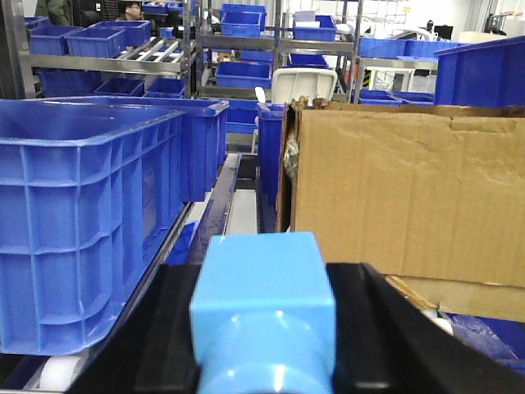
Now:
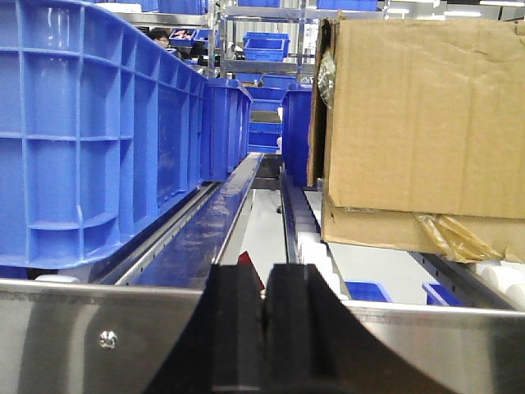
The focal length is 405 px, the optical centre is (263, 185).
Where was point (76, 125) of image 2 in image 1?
[76, 239]
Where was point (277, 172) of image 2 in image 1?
[254, 173]
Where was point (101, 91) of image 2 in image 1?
[94, 198]
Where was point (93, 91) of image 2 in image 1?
[88, 202]
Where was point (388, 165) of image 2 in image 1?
[343, 233]
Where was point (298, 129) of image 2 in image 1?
[271, 151]
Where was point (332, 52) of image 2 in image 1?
[296, 135]
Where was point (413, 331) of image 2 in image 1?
out of view
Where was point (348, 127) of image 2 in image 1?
[309, 201]
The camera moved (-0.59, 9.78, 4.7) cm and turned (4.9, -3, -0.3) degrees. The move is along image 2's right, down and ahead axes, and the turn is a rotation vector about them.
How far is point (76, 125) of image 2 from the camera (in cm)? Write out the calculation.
Match in image 1: (76, 239)
Lens distortion: small
With the camera's turn undone = (76, 239) rotated by (-4.9, 3, 0.3) degrees = (98, 272)
Disparity in y = 272 − 125 = 147 px
Pixels from centre = 272 − 185 = 87 px
Depth = (focal length × move down − pixels from centre × move ahead) / disparity = (405 × 9.78 − 87 × 4.7) / 147 = (3960.9 − 408.9) / 147 = 3552 / 147 = 24.2 cm
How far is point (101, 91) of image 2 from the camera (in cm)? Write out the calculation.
Match in image 1: (94, 198)
Lens distortion: small
With the camera's turn undone = (94, 198) rotated by (-4.9, 3, 0.3) degrees = (117, 231)
Disparity in y = 231 − 91 = 140 px
Pixels from centre = 231 − 185 = 46 px
Depth = (focal length × move down − pixels from centre × move ahead) / disparity = (405 × 9.78 − 46 × 4.7) / 140 = (3960.9 − 216.2) / 140 = 3744.7 / 140 = 26.7 cm
